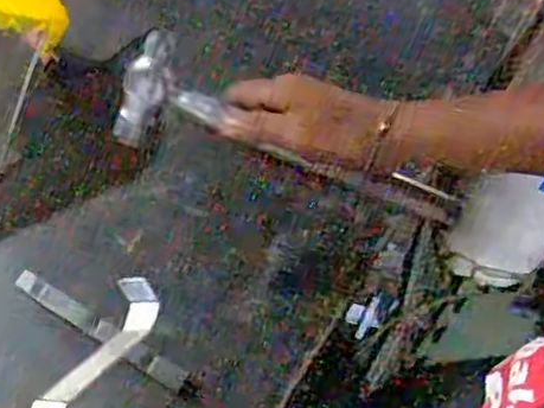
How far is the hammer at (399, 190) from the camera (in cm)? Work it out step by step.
Edges: (114, 116), (459, 204)
Physical size across the view ≈ 28.1 cm
Apparent size = √((459 − 114)² + (204 − 116)²) = 356 px
Focal length ≈ 750 px
Distance from the camera = focal length × physical size ÷ apparent size = 750 × 28.1 ÷ 356 = 59.2 cm
